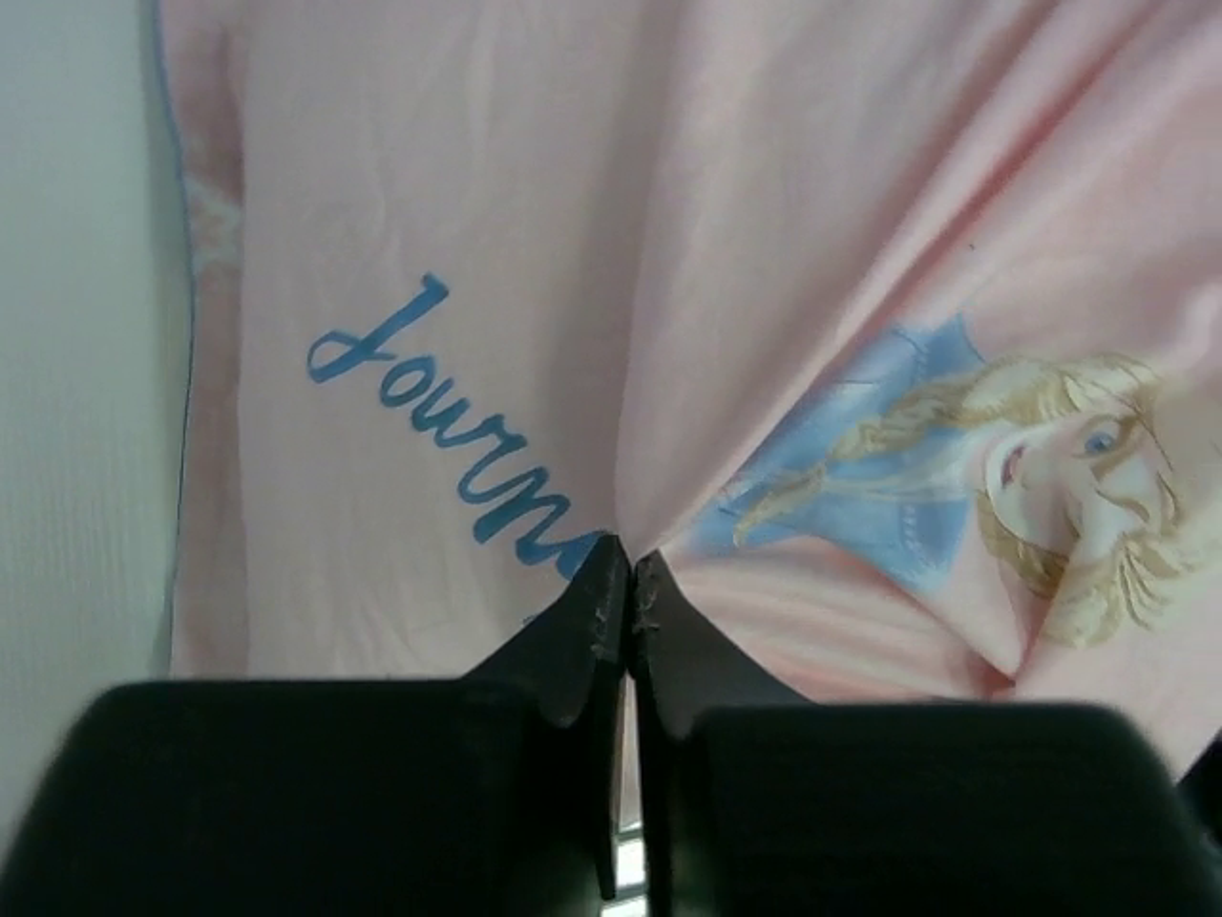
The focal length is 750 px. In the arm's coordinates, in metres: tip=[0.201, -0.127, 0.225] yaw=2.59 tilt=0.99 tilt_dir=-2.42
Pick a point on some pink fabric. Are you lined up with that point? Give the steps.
Pink fabric: pixel (480, 251)
Where the gripper would land if lowered straight down: (476, 531)
Gap right in the image ~ -0.003 m
Gap up in the image ~ 0.100 m
Image right, in the arm's axes = (cos(yaw), sin(yaw)) = (cos(2.59), sin(2.59)) = (-0.852, 0.524)
Image up, in the arm's axes = (-sin(yaw), cos(yaw)) = (-0.524, -0.852)
Move = gap right * image right + gap up * image up = -0.003 * (-0.852, 0.524) + 0.100 * (-0.524, -0.852) = (-0.050, -0.087) m
New position = tip + move = (0.201, -0.127) + (-0.050, -0.087) = (0.151, -0.214) m
Length of the move = sqrt((-0.050)**2 + (-0.087)**2) = 0.100 m
Lined up (within 0.02 m)? 0.100 >= 0.02, so no
